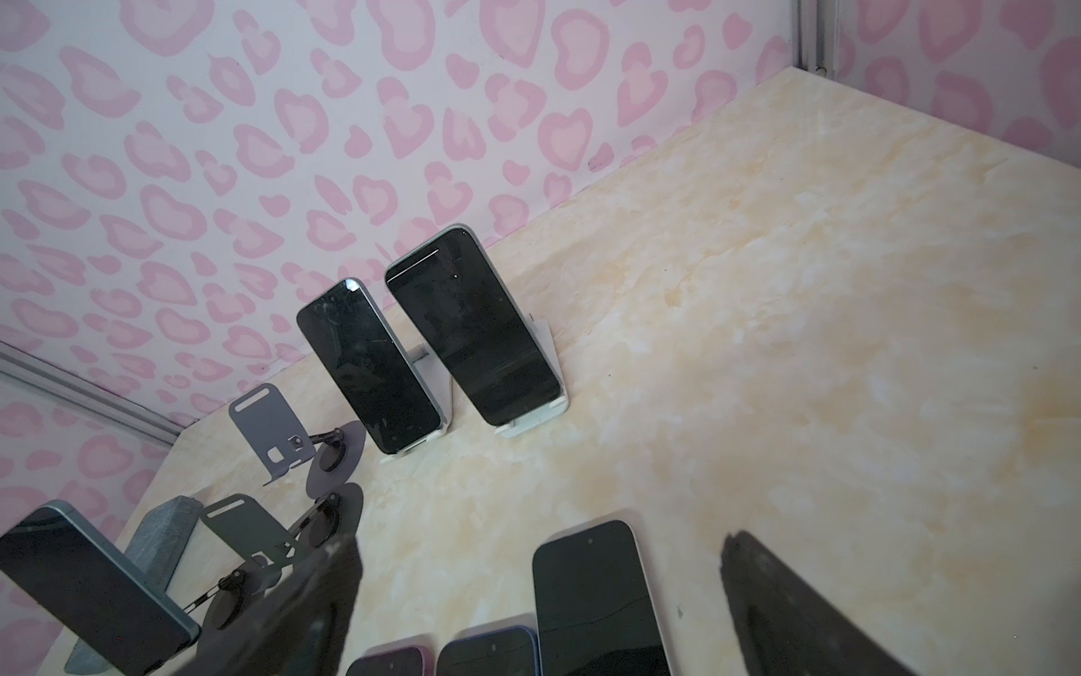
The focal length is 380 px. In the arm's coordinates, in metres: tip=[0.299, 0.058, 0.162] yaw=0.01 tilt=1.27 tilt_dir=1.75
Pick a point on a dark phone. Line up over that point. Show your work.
Dark phone: pixel (594, 606)
Spot straight below the gripper: (686, 646)
Gap right in the picture ≈ -0.044 m
Gap up in the picture ≈ 0.017 m
Picture right, in the arm's axes = (cos(yaw), sin(yaw)) = (cos(0.01), sin(0.01)) = (1.000, 0.010)
Picture up, in the arm's axes = (-sin(yaw), cos(yaw)) = (-0.010, 1.000)
Move = gap right × picture right + gap up × picture up = -0.044 × (1.000, 0.010) + 0.017 × (-0.010, 1.000) = (-0.044, 0.017) m
Goal = tip + move = (0.299, 0.058) + (-0.044, 0.017) = (0.255, 0.075) m
Length of the move = √((-0.044)² + 0.017²) = 0.047 m
Lined up before moving (within 0.02 m)? 0.047 ≥ 0.02, so no
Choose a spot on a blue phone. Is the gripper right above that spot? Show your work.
Blue phone: pixel (497, 653)
Spot straight below the gripper: (686, 646)
Gap right in the picture ≈ -0.108 m
Gap up in the picture ≈ 0.000 m
Picture right, in the arm's axes = (cos(yaw), sin(yaw)) = (cos(0.01), sin(0.01)) = (1.000, 0.010)
Picture up, in the arm's axes = (-sin(yaw), cos(yaw)) = (-0.010, 1.000)
Move = gap right × picture right + gap up × picture up = -0.108 × (1.000, 0.010) + 0.000 × (-0.010, 1.000) = (-0.108, -0.001) m
Goal = tip + move = (0.299, 0.058) + (-0.108, -0.001) = (0.191, 0.057) m
Length of the move = √((-0.108)² + (-0.001)²) = 0.108 m
Lined up (within 0.02 m)? 0.108 ≥ 0.02, so no
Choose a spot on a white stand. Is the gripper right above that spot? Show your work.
White stand: pixel (538, 416)
Spot straight below the gripper: (686, 646)
Gap right in the picture ≈ -0.079 m
Gap up in the picture ≈ 0.144 m
Picture right, in the arm's axes = (cos(yaw), sin(yaw)) = (cos(0.01), sin(0.01)) = (1.000, 0.010)
Picture up, in the arm's axes = (-sin(yaw), cos(yaw)) = (-0.010, 1.000)
Move = gap right × picture right + gap up × picture up = -0.079 × (1.000, 0.010) + 0.144 × (-0.010, 1.000) = (-0.080, 0.143) m
Goal = tip + move = (0.299, 0.058) + (-0.080, 0.143) = (0.219, 0.201) m
Length of the move = √((-0.080)² + 0.143²) = 0.164 m
Lined up (within 0.02 m)? 0.164 ≥ 0.02, so no
